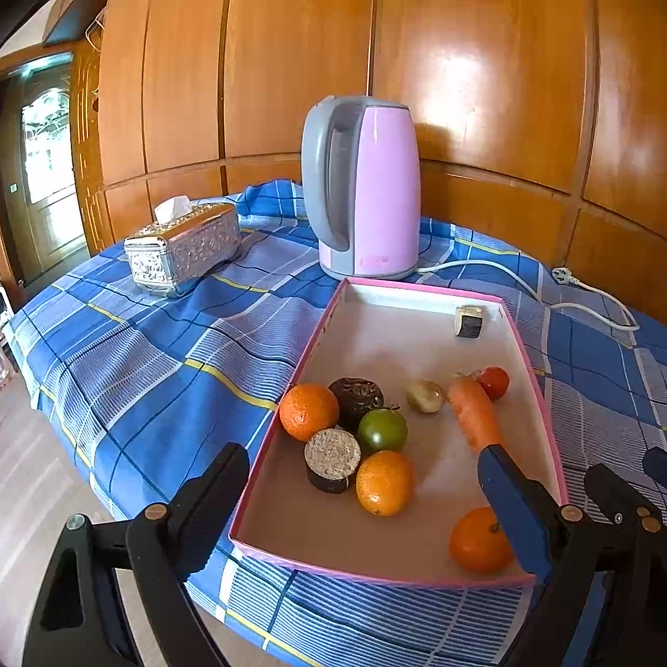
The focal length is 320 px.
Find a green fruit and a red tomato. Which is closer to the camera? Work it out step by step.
Green fruit: pixel (384, 429), depth ≈ 19.3 cm
Red tomato: pixel (494, 380), depth ≈ 24.0 cm
Compare the depths: 19.3 < 24.0
Closer to the camera: green fruit
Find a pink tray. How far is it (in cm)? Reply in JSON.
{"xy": [389, 334], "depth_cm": 32.0}
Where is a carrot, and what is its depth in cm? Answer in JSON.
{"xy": [472, 406], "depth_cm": 21.4}
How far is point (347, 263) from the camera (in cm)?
39.0
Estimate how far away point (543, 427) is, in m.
0.200
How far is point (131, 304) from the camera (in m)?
0.379
